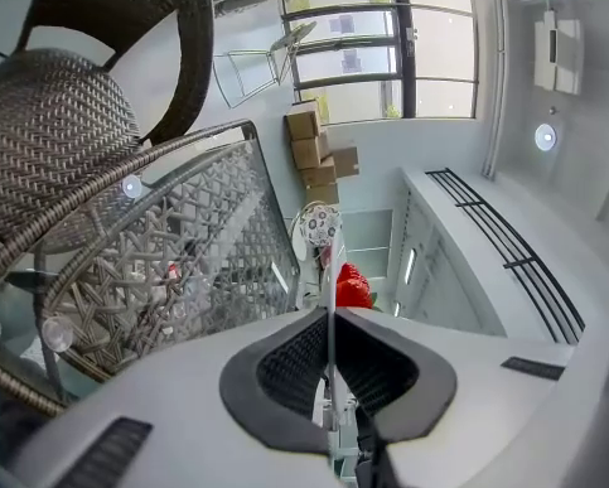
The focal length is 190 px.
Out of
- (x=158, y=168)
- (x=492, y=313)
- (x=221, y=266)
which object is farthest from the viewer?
(x=492, y=313)

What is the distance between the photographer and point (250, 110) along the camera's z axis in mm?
1535

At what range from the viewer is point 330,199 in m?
4.01

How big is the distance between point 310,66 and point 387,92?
1.58m

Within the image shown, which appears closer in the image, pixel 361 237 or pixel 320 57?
pixel 320 57

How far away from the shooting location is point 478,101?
7.409 feet

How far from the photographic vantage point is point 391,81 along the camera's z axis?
2.56m

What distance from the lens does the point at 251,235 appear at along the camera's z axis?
1.453 feet

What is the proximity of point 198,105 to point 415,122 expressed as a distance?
3.93 meters

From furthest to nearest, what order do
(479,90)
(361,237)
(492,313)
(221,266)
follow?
(361,237) > (479,90) > (492,313) > (221,266)

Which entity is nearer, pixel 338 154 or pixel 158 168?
pixel 158 168

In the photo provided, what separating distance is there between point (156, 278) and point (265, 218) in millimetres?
336

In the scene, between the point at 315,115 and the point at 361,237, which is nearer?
the point at 315,115

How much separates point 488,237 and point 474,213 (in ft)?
1.81

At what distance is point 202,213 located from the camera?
11.66 inches

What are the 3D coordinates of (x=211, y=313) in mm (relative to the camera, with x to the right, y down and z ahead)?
(-146, 110, 286)

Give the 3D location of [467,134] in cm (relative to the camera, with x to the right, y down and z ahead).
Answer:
(333.2, -218.2, 266.2)

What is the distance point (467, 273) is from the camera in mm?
1739

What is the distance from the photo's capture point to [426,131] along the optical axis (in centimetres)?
284.4

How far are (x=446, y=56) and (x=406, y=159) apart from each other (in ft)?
7.53

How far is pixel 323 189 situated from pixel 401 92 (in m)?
2.54

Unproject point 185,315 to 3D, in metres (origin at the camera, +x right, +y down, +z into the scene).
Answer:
(-0.158, 0.099, 0.236)

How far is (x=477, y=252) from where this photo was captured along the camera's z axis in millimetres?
1735
